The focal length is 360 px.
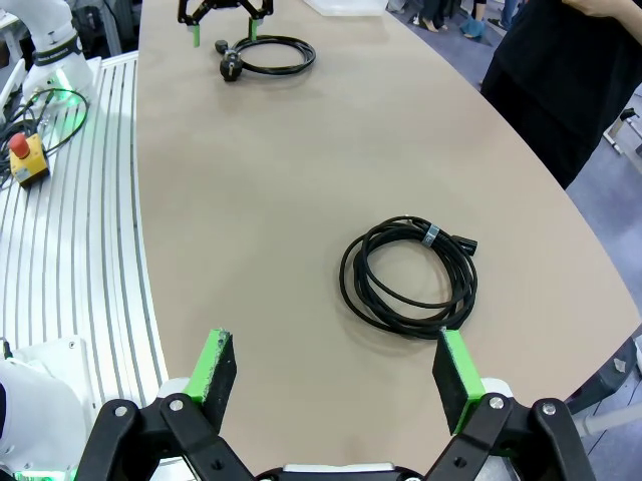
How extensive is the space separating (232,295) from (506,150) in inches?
18.32

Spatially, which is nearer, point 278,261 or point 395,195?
point 278,261

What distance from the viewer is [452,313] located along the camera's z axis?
0.352 metres

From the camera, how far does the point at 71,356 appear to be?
401 mm

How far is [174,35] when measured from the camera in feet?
2.005

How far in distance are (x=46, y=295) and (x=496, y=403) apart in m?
0.610

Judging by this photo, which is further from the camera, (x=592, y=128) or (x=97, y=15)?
(x=97, y=15)

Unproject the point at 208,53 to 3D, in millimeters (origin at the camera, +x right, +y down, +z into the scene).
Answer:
(-210, -358, 575)

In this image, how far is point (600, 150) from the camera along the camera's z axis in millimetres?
2226

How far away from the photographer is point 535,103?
667 mm

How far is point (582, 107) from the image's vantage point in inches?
22.56

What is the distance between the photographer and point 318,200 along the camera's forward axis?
0.416 meters

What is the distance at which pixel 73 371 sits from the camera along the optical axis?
0.390 meters

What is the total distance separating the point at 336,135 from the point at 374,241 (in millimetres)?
183

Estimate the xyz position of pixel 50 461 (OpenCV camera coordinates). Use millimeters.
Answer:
(-314, 245, 278)

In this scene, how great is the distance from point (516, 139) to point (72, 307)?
0.764m
